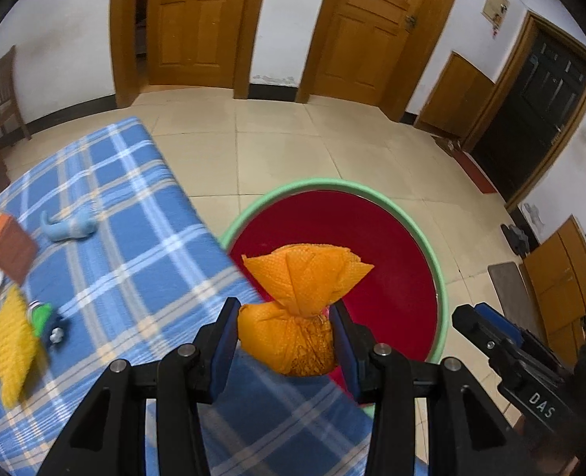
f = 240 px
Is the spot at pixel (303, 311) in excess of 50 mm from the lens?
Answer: Yes
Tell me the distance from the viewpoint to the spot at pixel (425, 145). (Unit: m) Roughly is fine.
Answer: The spot at pixel (425, 145) sits about 1.74 m away.
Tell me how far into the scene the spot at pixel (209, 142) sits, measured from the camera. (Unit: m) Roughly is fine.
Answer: Approximately 1.13 m.
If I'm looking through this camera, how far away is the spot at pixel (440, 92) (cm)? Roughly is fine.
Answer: The spot at pixel (440, 92) sits about 159 cm away.
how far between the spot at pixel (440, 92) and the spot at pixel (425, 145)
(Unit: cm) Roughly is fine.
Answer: Roughly 58 cm in a straight line.
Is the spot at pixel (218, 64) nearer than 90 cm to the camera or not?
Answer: No
